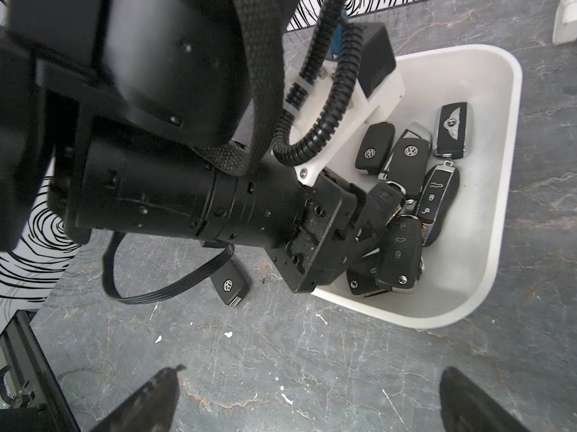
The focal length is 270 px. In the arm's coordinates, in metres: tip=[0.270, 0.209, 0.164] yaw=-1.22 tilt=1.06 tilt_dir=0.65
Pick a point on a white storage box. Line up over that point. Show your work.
White storage box: pixel (475, 73)
Where the gripper would land: (398, 381)
Error right in the picture ~ 0.118 m
Error up in the picture ~ 0.243 m
Picture right, in the arm's axes = (cos(yaw), sin(yaw)) = (cos(-1.22), sin(-1.22)) = (0.344, -0.939)
Picture up, in the arm's axes = (-sin(yaw), cos(yaw)) = (0.939, 0.344)
Move = error right * picture right + error up * picture up = 0.118 * (0.344, -0.939) + 0.243 * (0.939, 0.344) = (0.269, -0.027) m
Target = tip + move = (0.270, 0.209) + (0.269, -0.027) = (0.539, 0.182) m
Length of the move = sqrt(0.269**2 + (-0.027)**2) = 0.270 m
Lined up already (within 0.02 m)? 0.270 >= 0.02, so no
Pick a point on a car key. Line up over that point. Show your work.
Car key: pixel (443, 176)
Where the gripper would land: (398, 381)
Error right in the picture ~ 0.069 m
Error up in the picture ~ 0.156 m
Picture right, in the arm's axes = (cos(yaw), sin(yaw)) = (cos(-1.22), sin(-1.22)) = (0.344, -0.939)
Picture up, in the arm's axes = (-sin(yaw), cos(yaw)) = (0.939, 0.344)
Move = error right * picture right + error up * picture up = 0.069 * (0.344, -0.939) + 0.156 * (0.939, 0.344) = (0.170, -0.011) m
Target = tip + move = (0.270, 0.209) + (0.170, -0.011) = (0.440, 0.198) m
Length of the move = sqrt(0.170**2 + (-0.011)**2) = 0.170 m
Lined up already (within 0.02 m)? 0.170 >= 0.02, so no
